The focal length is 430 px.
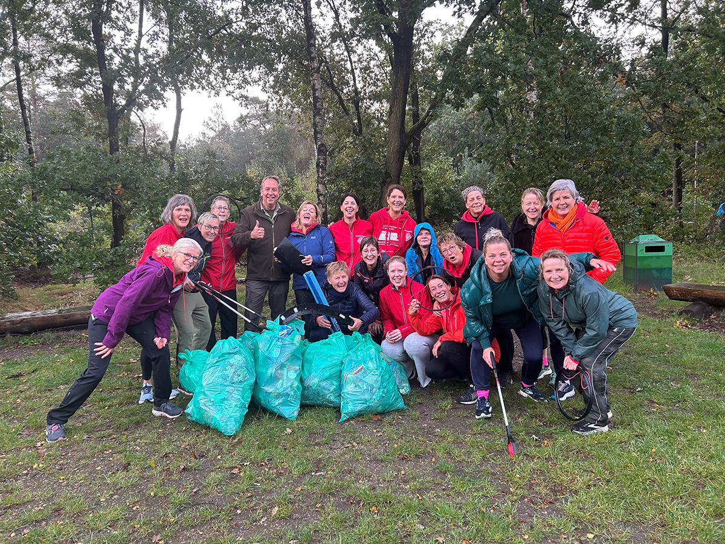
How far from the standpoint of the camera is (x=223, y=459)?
3.02 metres

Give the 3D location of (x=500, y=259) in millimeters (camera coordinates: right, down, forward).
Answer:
(1054, -99, 3305)

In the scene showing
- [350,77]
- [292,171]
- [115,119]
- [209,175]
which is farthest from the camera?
[292,171]

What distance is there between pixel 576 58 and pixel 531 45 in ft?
3.55

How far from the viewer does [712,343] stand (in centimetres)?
498

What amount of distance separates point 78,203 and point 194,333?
14.1 ft

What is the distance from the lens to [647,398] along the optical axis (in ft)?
12.2

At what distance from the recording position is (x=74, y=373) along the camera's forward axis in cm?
495

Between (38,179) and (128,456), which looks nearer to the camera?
(128,456)

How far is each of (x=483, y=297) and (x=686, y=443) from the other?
5.26 ft

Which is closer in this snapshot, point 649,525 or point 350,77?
point 649,525

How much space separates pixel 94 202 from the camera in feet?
23.2

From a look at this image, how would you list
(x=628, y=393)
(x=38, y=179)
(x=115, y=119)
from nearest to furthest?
(x=628, y=393), (x=38, y=179), (x=115, y=119)

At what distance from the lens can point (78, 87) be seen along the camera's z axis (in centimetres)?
938

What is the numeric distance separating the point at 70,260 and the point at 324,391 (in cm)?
531

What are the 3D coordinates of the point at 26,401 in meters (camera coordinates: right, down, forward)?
(-3.26, 1.26, 4.21)

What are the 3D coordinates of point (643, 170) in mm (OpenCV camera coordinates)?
(5127, -1860, 7906)

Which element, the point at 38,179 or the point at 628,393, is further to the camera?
the point at 38,179

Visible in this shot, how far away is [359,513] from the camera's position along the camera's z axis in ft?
8.09

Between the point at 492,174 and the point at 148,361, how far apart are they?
14.1 m

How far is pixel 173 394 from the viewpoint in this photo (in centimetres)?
412

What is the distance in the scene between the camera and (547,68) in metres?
7.52

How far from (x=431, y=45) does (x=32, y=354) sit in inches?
429
